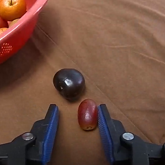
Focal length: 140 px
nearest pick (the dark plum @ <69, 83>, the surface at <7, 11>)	The dark plum @ <69, 83>.
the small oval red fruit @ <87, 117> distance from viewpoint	11.9 cm.
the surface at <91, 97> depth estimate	13.8 cm.
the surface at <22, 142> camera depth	7.2 cm.
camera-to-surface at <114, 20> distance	19.2 cm.
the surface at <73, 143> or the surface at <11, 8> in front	The surface at <73, 143>.
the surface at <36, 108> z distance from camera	13.4 cm.
